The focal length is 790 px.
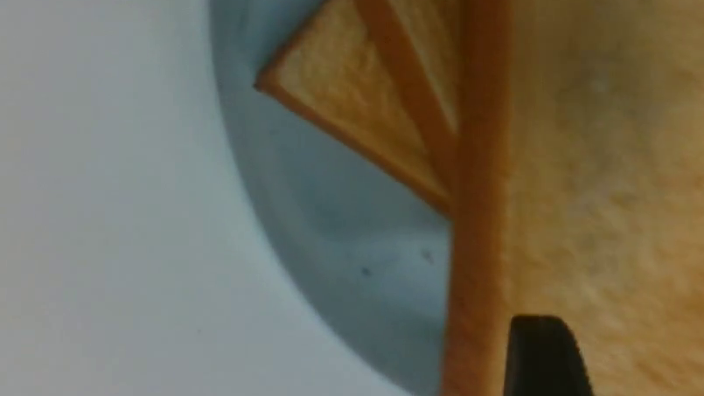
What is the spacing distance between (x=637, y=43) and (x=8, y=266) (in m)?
0.128

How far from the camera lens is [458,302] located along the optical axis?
0.496 feet

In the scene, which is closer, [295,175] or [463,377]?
[463,377]

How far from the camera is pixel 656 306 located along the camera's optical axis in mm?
155

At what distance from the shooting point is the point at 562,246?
148mm

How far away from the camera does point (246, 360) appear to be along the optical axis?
17.4cm

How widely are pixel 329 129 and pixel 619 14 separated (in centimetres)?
6.1

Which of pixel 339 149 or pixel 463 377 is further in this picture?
pixel 339 149

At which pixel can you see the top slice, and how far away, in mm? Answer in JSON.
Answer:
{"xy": [700, 117], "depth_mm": 155}

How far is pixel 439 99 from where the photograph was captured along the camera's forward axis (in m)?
0.147

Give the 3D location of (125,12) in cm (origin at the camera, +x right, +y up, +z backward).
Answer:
(-4.5, 3.7, -16.0)

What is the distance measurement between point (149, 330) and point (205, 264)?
0.017 m

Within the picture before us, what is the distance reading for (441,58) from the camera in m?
0.146

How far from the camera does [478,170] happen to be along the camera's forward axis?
146 millimetres

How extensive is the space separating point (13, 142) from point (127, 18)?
0.107 feet

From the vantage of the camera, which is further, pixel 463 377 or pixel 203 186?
pixel 203 186

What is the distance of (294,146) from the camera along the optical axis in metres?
0.170

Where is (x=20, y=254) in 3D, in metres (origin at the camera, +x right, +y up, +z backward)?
(-0.064, -0.011, -0.156)
